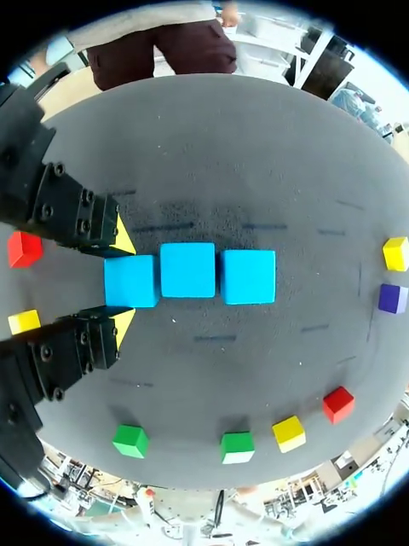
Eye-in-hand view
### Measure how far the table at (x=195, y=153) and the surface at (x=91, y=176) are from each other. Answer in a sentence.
The table at (x=195, y=153) and the surface at (x=91, y=176) sit about 95 mm from each other.

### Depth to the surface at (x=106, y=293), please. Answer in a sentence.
The camera is separated from the surface at (x=106, y=293) by 97 mm.

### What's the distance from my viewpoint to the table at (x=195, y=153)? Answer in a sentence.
The table at (x=195, y=153) sits 118 mm from the camera.

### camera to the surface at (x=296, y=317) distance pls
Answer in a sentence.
The surface at (x=296, y=317) sits 130 mm from the camera.

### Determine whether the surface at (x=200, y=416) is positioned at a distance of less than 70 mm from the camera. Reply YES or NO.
NO.

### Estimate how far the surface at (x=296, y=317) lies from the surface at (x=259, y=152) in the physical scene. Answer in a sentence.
The straight-line distance between the surface at (x=259, y=152) and the surface at (x=296, y=317) is 142 mm.

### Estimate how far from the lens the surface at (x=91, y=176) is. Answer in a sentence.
The distance from the camera to the surface at (x=91, y=176) is 120 mm.

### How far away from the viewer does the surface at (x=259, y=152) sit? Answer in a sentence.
The camera sees the surface at (x=259, y=152) at a depth of 117 mm.

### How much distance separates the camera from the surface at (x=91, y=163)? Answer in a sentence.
The range from the camera to the surface at (x=91, y=163) is 118 mm.

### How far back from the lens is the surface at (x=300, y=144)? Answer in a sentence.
From where the picture was taken, the surface at (x=300, y=144) is about 115 mm away.

